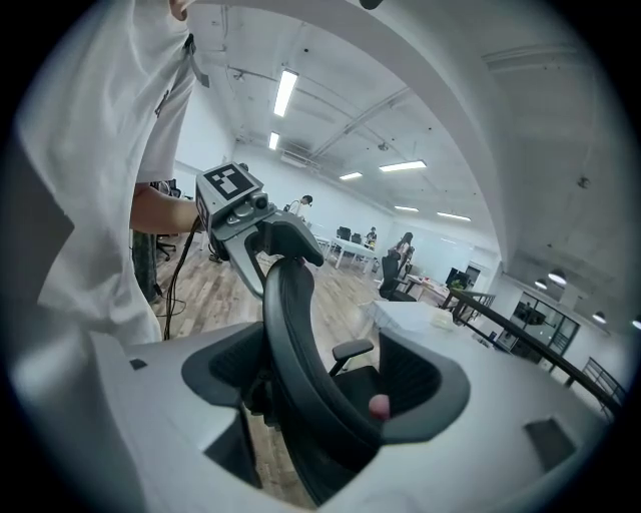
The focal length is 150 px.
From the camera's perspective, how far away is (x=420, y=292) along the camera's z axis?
3.018 meters

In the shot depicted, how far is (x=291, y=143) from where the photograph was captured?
4310mm

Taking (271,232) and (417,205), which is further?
(417,205)

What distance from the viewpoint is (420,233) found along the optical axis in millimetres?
5486

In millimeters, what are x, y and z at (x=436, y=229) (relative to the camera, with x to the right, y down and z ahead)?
(4404, -993, 5000)

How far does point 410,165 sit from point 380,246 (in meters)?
4.396

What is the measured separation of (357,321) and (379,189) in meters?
6.023

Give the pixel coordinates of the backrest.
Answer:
[292, 336]

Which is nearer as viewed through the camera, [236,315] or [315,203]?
[236,315]

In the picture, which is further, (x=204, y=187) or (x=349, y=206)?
(x=349, y=206)

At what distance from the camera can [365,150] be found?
3764mm

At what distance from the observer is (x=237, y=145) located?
421.8 centimetres

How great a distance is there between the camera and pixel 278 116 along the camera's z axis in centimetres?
284.0

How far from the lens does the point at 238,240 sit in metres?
0.181

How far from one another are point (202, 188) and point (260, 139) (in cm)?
578.4

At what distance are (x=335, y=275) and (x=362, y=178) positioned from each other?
4.345 m

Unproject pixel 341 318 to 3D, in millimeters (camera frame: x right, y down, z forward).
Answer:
(256, 836, 1934)

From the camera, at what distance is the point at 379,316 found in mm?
959
